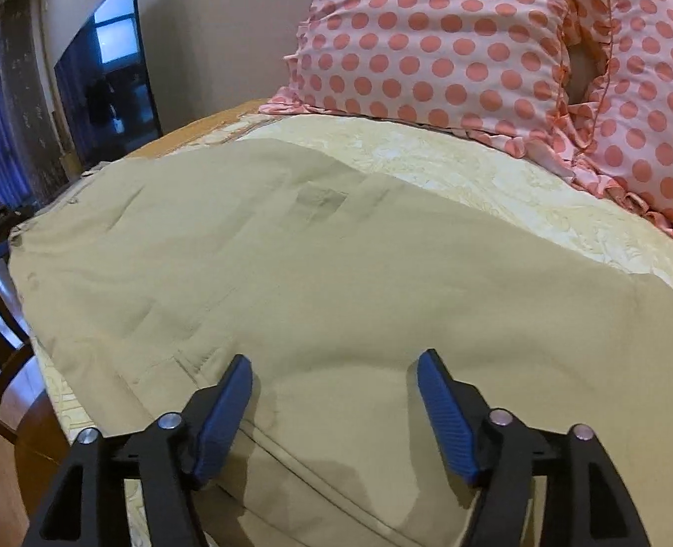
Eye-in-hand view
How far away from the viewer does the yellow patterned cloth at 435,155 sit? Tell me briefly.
Estimated at 289 mm.
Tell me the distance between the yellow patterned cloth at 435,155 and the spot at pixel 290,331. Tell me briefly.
Looks like 247 mm.
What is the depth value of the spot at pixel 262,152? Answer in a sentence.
The depth is 258 mm.
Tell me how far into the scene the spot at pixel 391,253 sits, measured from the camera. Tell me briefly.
Approximately 162 mm.
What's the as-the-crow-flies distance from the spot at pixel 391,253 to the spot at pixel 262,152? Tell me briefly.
Somewhere around 169 mm.
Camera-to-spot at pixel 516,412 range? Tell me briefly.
Depth: 102 mm.
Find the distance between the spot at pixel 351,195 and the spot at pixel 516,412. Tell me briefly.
Estimated: 158 mm.
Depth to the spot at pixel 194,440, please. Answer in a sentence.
I'd say 65 mm.
